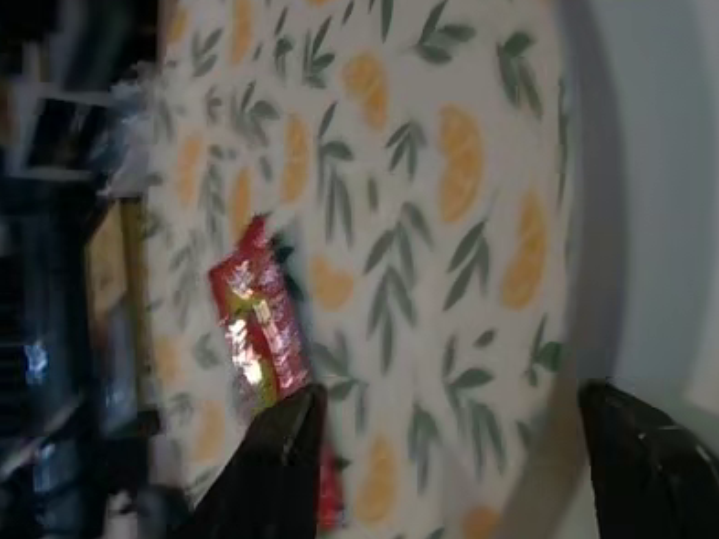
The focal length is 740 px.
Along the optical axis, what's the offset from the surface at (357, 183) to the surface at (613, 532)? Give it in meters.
around -0.078 m
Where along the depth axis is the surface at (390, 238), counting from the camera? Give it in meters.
around 0.156 m
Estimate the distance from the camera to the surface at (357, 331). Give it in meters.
around 0.167 m
